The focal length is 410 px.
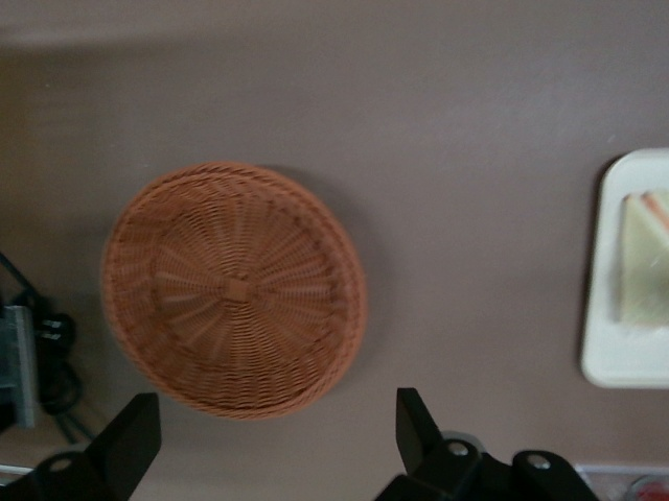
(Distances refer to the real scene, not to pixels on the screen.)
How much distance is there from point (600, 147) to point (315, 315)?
1.169 ft

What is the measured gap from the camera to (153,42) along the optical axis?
0.436 m

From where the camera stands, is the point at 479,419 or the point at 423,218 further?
the point at 479,419

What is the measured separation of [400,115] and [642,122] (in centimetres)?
24.4

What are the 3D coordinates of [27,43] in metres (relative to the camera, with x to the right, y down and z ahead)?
(-0.343, -0.235, 0.448)

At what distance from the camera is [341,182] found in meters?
0.451

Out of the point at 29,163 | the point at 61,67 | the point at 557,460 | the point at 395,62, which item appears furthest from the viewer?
the point at 29,163

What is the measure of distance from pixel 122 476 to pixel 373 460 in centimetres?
47.6

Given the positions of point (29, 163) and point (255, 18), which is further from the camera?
point (29, 163)

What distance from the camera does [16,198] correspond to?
492mm

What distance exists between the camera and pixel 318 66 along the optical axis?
426 mm

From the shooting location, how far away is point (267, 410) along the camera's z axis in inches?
18.40

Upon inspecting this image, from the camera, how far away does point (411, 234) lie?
0.458 meters

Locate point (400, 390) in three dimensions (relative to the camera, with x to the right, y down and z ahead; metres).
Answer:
(0.023, 0.048, 0.144)

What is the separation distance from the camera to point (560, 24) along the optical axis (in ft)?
1.304

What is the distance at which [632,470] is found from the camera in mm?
501

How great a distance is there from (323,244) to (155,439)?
0.311 meters
